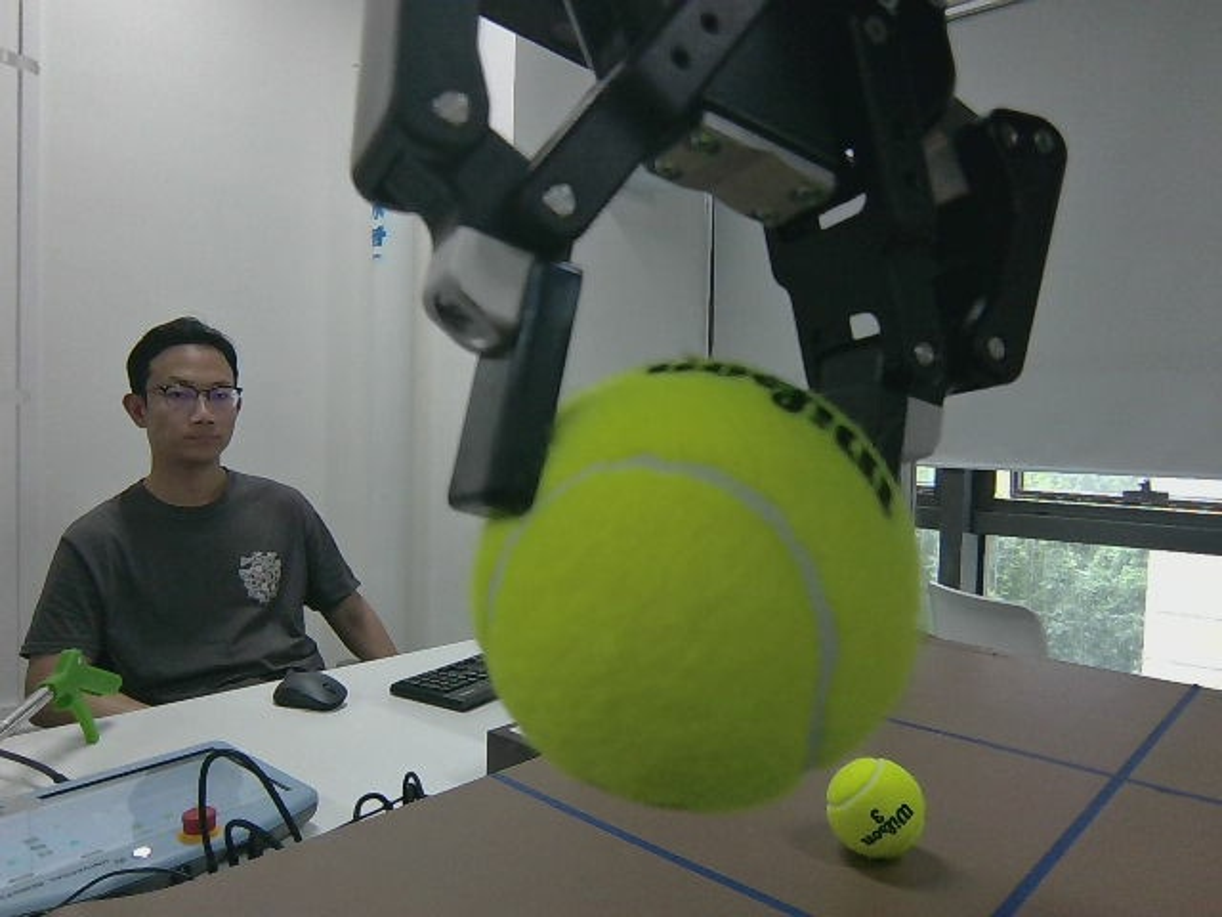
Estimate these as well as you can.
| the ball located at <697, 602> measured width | 0.06m |
